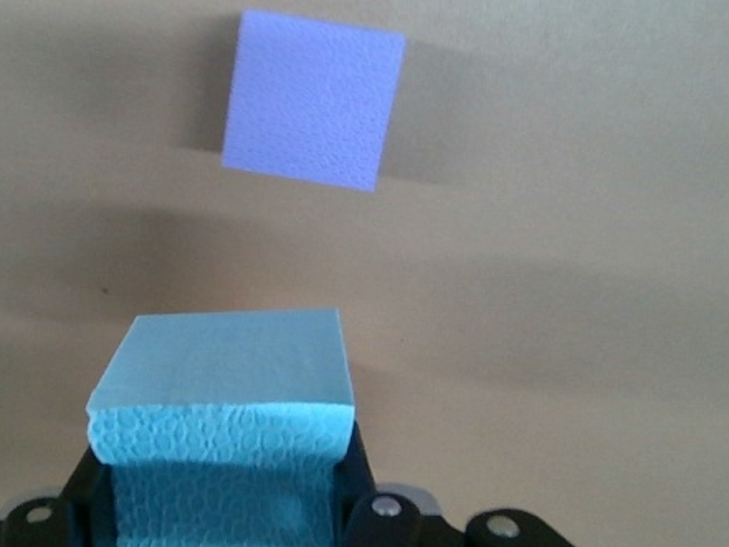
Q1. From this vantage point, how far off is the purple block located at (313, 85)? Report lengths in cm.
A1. 23.8 centimetres

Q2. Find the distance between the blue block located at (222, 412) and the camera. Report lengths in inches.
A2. 5.3 inches

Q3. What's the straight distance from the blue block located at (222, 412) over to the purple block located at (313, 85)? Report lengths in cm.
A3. 14.0 centimetres

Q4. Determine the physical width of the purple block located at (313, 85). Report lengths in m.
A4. 0.060 metres

